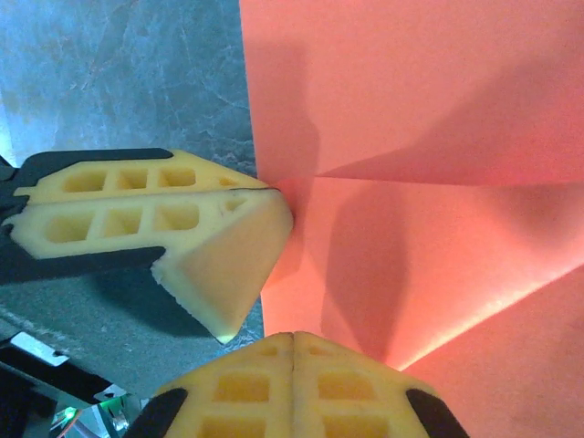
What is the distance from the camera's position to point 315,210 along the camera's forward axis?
0.10m

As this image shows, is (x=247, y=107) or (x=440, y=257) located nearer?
(x=440, y=257)

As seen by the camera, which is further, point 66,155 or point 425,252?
point 66,155

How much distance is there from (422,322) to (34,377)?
9.9 cm

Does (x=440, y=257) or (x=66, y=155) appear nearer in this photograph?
(x=440, y=257)

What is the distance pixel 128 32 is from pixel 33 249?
0.12 meters

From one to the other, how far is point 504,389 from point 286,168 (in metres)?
0.07

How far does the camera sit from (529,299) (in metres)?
0.06

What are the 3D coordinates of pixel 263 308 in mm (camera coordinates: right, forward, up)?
(-11, 124, -32)

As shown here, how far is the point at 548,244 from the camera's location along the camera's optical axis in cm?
6.0

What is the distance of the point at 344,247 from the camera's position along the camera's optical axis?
9.3 cm

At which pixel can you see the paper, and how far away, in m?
[411, 91], 0.072 m

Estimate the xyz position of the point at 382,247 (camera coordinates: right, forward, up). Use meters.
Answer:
(0.021, 0.085, -0.008)

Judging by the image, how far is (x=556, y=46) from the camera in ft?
0.18

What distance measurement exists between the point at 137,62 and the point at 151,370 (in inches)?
5.05

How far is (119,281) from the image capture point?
0.232 ft

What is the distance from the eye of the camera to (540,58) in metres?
0.06

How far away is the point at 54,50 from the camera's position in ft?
0.78
